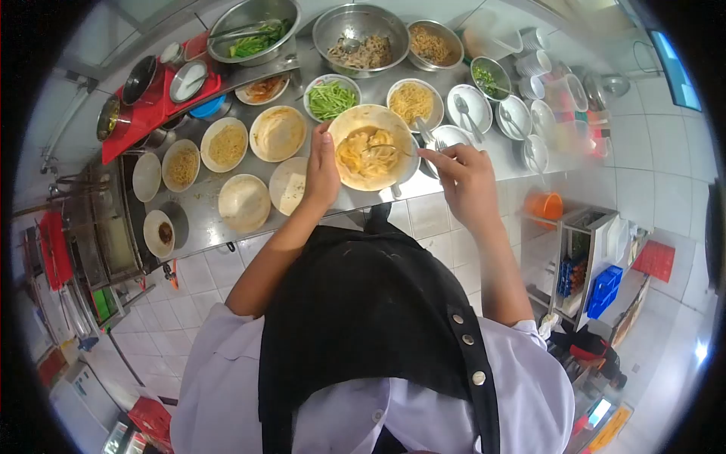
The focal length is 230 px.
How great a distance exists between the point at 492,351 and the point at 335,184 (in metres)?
0.34

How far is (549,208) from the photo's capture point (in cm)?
147.7

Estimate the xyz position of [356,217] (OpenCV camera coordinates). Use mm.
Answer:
(-73, -119, 1481)

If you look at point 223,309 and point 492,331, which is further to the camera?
point 223,309

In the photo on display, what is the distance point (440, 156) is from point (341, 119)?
0.586 feet

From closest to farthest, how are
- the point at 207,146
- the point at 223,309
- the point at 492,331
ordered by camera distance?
1. the point at 492,331
2. the point at 223,309
3. the point at 207,146

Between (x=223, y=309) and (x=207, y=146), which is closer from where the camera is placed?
(x=223, y=309)

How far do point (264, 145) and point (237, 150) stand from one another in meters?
0.08

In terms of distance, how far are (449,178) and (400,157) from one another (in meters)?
0.13

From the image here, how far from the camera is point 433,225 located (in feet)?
5.22

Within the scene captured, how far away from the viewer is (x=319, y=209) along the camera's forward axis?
1.276ft

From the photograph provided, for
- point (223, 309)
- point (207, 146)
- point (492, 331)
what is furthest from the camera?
point (207, 146)

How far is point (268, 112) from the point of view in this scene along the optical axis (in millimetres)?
515

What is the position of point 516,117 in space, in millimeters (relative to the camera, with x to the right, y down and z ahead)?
(540, -435, 643)

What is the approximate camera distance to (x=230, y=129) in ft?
1.69

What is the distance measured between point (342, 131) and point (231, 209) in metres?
0.39

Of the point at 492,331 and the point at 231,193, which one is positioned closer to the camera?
the point at 492,331

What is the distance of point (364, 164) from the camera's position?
0.41 m

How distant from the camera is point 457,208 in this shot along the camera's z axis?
0.34 meters

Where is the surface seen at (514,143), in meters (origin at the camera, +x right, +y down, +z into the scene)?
(0.535, -0.338, 0.684)

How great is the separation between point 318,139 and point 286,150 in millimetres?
280

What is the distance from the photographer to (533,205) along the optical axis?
1.68m

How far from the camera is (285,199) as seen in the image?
1.985ft
